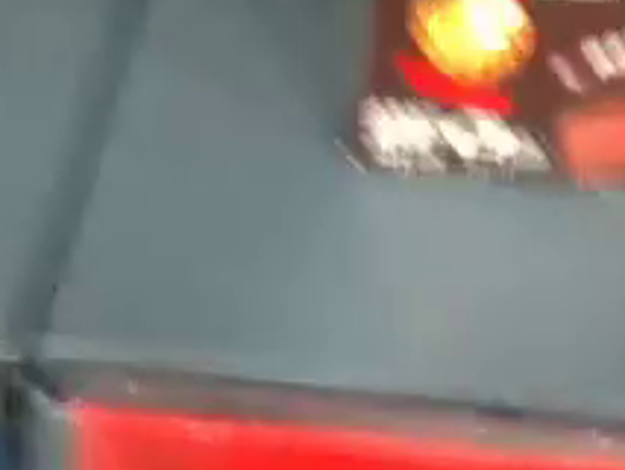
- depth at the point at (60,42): 25 centimeters
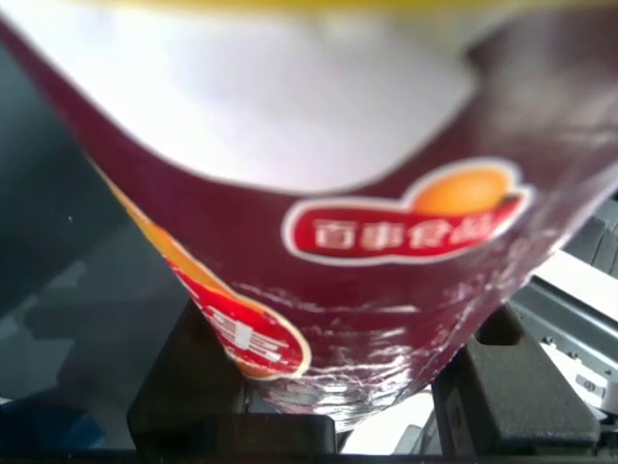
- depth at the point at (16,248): 22 centimeters
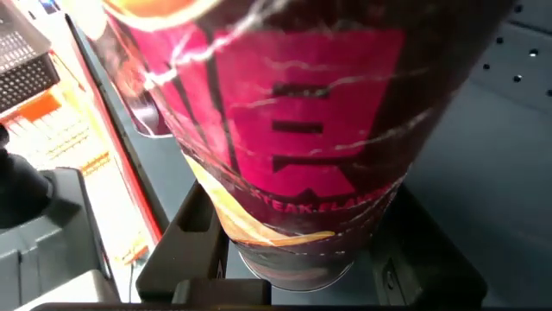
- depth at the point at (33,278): 32 centimeters
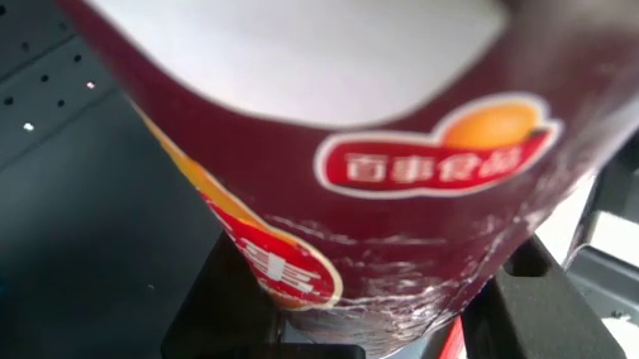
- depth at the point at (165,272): 26 centimeters
